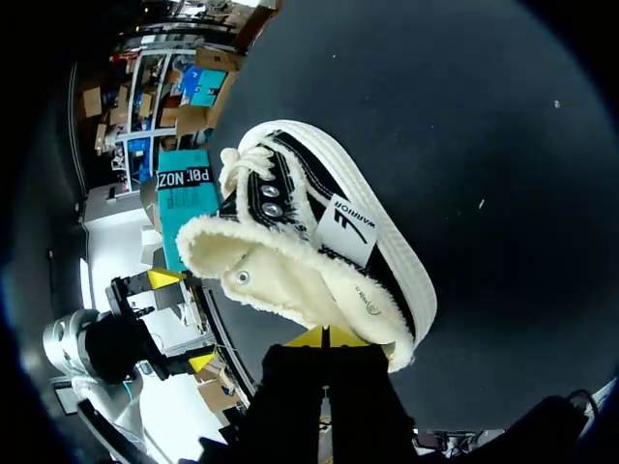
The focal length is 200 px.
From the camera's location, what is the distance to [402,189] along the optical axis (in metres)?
0.14

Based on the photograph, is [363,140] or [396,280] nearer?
[396,280]

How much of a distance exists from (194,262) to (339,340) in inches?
3.97

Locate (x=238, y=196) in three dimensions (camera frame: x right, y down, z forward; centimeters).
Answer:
(-4.5, -2.7, 10.0)

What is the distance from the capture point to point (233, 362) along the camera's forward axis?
1.07 m

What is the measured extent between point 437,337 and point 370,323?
0.261 feet

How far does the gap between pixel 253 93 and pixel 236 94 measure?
9.8 centimetres

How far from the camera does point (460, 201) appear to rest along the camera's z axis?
10.7cm

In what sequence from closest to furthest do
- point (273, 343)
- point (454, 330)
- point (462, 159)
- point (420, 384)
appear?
1. point (462, 159)
2. point (454, 330)
3. point (420, 384)
4. point (273, 343)

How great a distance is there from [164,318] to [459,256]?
3.35m

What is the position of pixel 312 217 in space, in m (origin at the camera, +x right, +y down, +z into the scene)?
(-0.006, -0.016, 0.113)

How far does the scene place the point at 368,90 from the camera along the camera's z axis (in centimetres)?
13.0

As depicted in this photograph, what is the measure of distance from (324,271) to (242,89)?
39.3 centimetres

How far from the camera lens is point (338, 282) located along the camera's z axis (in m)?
0.10

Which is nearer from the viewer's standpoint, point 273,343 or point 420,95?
point 420,95

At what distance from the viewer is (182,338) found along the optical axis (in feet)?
7.33

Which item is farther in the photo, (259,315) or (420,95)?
(259,315)

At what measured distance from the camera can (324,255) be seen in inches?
3.91

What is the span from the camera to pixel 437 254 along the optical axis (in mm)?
126

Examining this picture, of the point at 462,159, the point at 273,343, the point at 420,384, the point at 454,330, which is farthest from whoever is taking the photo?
the point at 273,343

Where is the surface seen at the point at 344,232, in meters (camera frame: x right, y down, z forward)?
(0.012, -0.008, 0.114)

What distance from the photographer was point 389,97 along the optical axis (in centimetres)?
12.1

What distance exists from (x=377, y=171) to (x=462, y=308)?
0.12 meters
